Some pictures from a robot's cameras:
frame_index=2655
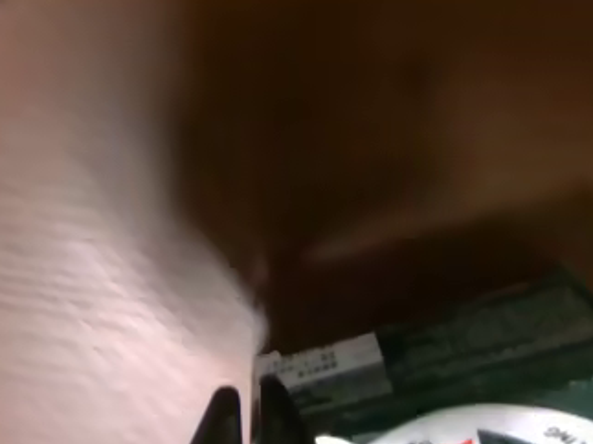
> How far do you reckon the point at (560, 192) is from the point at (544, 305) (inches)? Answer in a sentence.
Between the point at (560, 192) and the point at (544, 305), the distance is 0.8 in.
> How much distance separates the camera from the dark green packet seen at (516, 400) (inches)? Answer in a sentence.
Measured from the camera, the dark green packet seen at (516, 400) is 3.7 in away.
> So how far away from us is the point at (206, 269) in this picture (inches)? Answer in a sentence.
The point at (206, 269) lies at roughly 4.4 in from the camera.
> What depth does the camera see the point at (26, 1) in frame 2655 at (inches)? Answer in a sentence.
The depth of the point at (26, 1) in frame 2655 is 3.7 in.
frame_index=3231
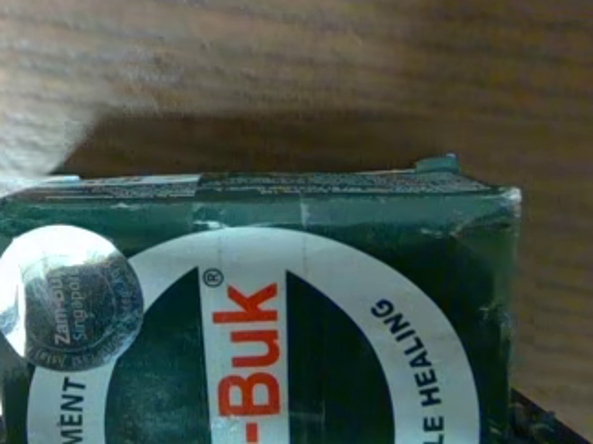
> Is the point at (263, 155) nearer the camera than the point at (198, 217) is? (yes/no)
No
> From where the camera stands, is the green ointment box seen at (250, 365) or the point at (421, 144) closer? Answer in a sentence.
Between the green ointment box seen at (250, 365) and the point at (421, 144), the one closer to the camera is the green ointment box seen at (250, 365).
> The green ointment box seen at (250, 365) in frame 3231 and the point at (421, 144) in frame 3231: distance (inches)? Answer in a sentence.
distance from the green ointment box seen at (250, 365) in frame 3231 to the point at (421, 144) in frame 3231 is roughly 1.7 in
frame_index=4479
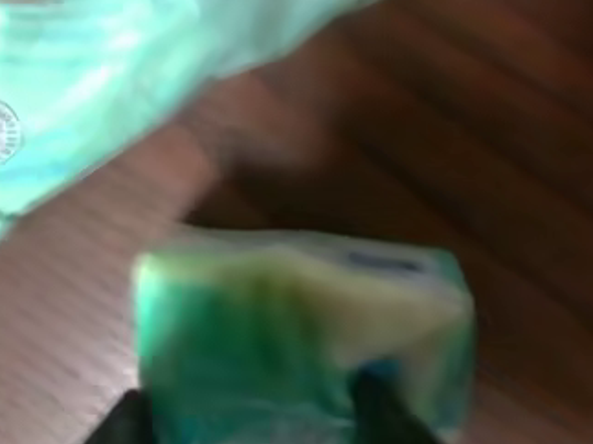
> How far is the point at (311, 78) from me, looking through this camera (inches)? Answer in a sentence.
The camera sees the point at (311, 78) at a depth of 4.2 in.
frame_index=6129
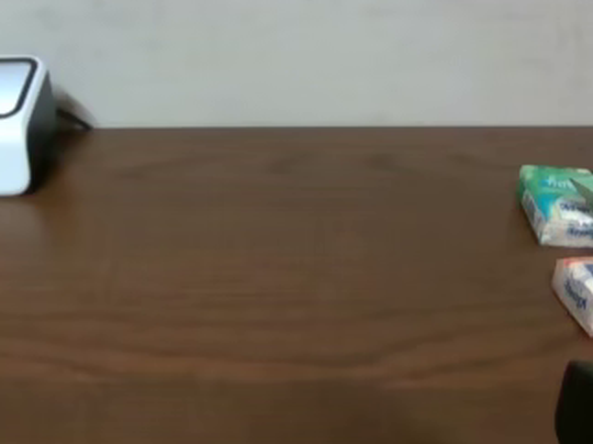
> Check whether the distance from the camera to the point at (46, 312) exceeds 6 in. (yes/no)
Yes
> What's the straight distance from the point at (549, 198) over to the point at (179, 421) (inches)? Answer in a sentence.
The point at (549, 198) and the point at (179, 421) sit about 11.8 in from each other.
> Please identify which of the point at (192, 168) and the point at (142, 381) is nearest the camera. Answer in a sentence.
Looking at the point at (192, 168) and the point at (142, 381), what sits nearer the lens is the point at (142, 381).
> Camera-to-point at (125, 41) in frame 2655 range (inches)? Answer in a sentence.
By my estimate, the point at (125, 41) in frame 2655 is 3.8 in from the camera.
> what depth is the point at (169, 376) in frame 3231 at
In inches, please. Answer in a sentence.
The camera sees the point at (169, 376) in frame 3231 at a depth of 2.6 in.
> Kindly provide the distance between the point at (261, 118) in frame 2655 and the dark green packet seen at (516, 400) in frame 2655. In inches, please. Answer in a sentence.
Taking depth into account, the point at (261, 118) in frame 2655 and the dark green packet seen at (516, 400) in frame 2655 are 2.4 in apart.
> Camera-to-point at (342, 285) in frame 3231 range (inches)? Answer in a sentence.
The point at (342, 285) in frame 3231 has a depth from the camera of 2.6 in.
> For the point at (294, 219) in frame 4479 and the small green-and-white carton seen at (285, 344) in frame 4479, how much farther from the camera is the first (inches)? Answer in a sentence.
Along the optical axis, the point at (294, 219) in frame 4479 is offset behind the small green-and-white carton seen at (285, 344) in frame 4479 by 1.0 in.
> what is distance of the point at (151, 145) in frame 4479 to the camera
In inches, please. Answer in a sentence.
In camera coordinates, the point at (151, 145) in frame 4479 has a depth of 4.4 in.
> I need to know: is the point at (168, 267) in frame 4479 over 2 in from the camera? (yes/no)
Yes
